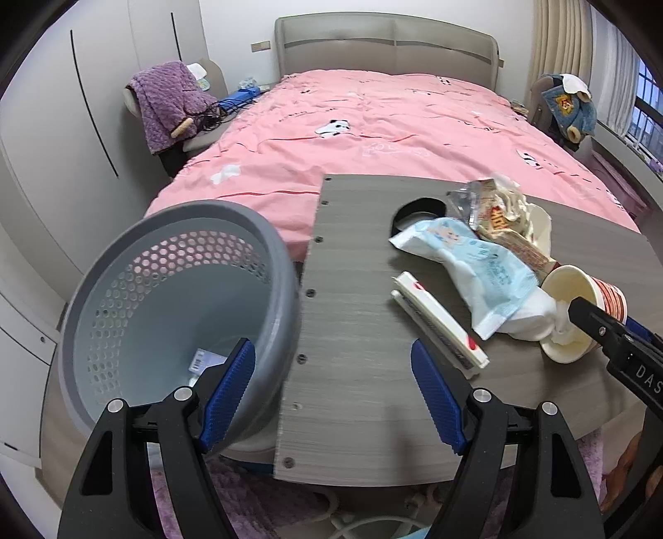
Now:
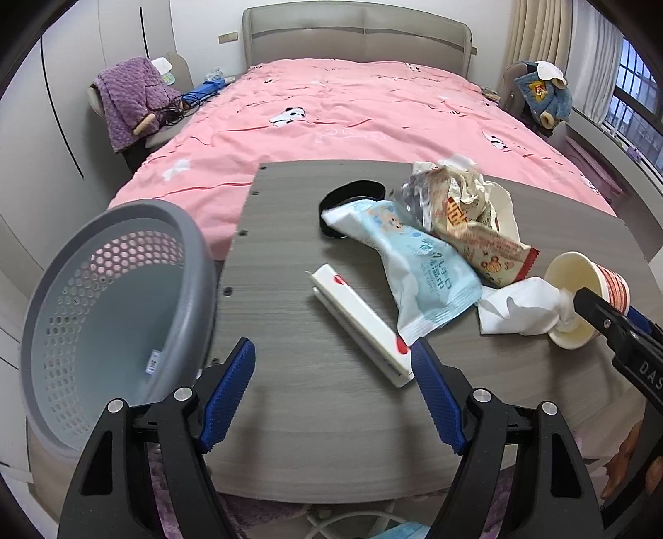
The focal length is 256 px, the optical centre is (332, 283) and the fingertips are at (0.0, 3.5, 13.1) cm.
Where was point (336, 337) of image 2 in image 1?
[414, 335]
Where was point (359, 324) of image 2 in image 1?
[441, 323]
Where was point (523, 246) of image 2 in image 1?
[549, 259]
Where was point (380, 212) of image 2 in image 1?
[439, 228]
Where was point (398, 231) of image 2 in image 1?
[456, 243]
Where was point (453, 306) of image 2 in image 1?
[515, 299]
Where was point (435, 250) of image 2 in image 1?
[491, 252]
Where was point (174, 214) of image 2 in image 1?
[249, 216]
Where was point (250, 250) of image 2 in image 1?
[326, 255]
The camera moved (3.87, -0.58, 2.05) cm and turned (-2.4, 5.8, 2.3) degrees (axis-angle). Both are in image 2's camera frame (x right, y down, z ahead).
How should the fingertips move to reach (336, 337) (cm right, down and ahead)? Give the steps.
In image 1: (414, 335)
Lens distortion: too large to triangulate
Estimated depth ≈ 15.9 cm
Right of the camera = (x − centre x) × depth ÷ focal length = (336 − 332) × 15.9 ÷ 256 = 0.2 cm
Down from the camera = (y − centre y) × depth ÷ focal length = (337 − 283) × 15.9 ÷ 256 = 3.4 cm
Offset = (right, down, depth) − fingertips = (0.2, 3.4, 15.9) − (0.0, 3.5, 13.1) = (0.2, -0.1, 2.8) cm
If I closed now, would that point be between the fingertips? no
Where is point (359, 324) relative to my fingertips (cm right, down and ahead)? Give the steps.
In image 1: (441, 323)
Lens distortion: too large to triangulate
Estimated depth ≈ 14.3 cm
Right of the camera = (x − centre x) × depth ÷ focal length = (359 − 332) × 14.3 ÷ 256 = 1.5 cm
Down from the camera = (y − centre y) × depth ÷ focal length = (324 − 283) × 14.3 ÷ 256 = 2.3 cm
Offset = (right, down, depth) − fingertips = (1.5, 2.3, 14.3) − (0.0, 3.5, 13.1) = (1.5, -1.2, 1.2) cm
If I closed now, would that point be between the fingertips? maybe
